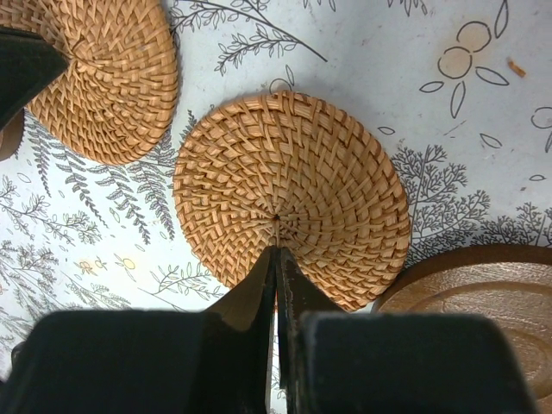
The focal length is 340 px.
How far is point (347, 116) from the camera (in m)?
0.116
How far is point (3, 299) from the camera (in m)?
0.294
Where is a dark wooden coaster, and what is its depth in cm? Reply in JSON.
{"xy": [501, 282], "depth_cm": 11.8}
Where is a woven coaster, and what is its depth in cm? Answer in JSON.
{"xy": [282, 170], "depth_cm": 13.3}
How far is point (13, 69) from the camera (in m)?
0.128
